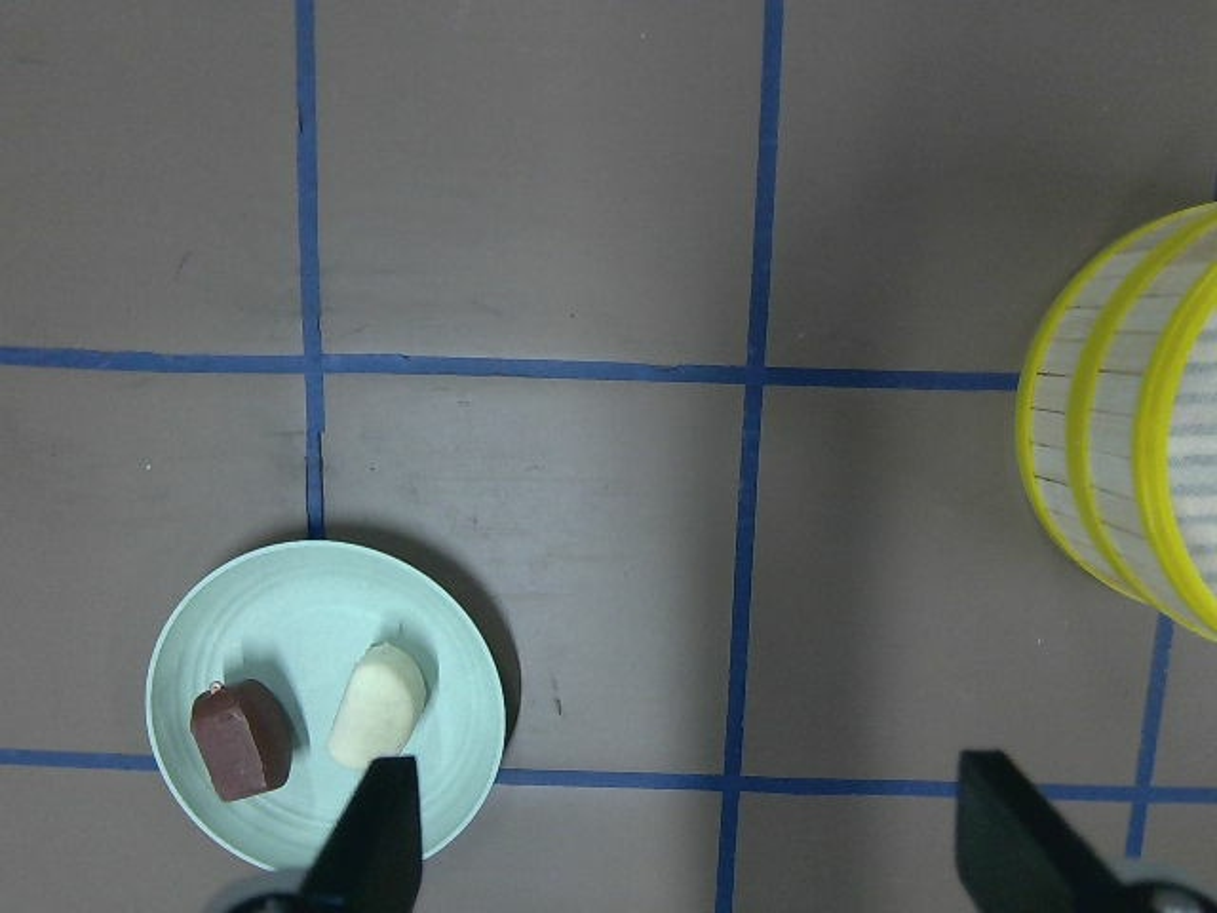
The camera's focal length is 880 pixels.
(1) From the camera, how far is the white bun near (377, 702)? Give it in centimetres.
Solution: Roughly 47 centimetres.
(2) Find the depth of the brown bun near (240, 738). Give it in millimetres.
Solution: It's 465 millimetres away.
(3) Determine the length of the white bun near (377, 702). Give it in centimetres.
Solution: Best guess, 7 centimetres.
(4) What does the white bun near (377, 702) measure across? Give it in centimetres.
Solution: About 4 centimetres, judging by the image.
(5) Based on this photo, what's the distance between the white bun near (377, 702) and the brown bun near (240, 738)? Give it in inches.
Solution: Estimated: 3 inches.
